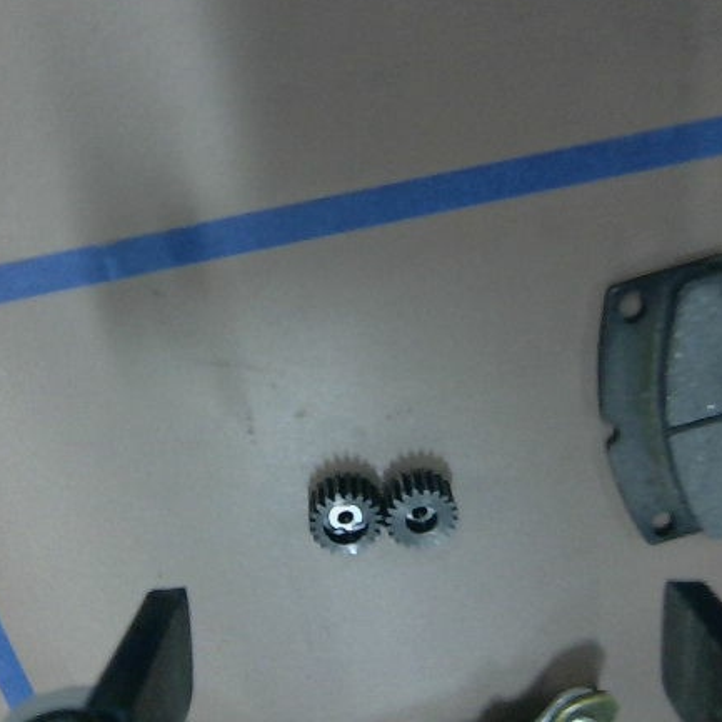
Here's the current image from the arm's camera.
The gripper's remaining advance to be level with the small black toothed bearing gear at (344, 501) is 0.061 meters.
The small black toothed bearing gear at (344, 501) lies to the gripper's left.
